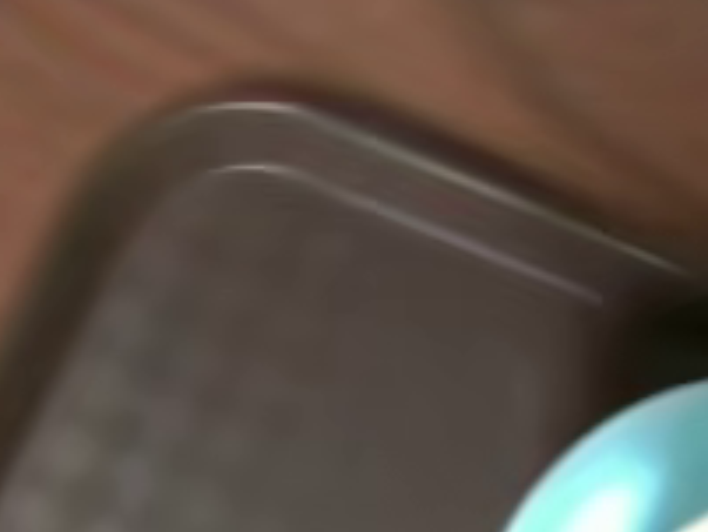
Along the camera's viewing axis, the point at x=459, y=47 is 30.3 cm out.
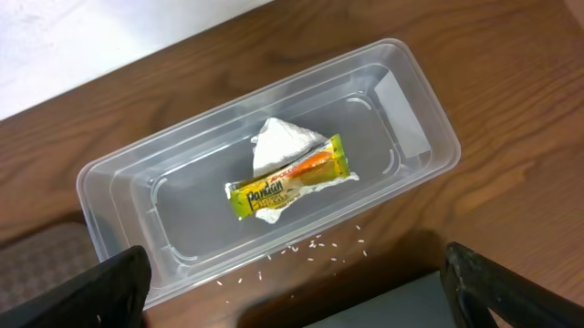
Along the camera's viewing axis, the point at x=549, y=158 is 36.2 cm out.
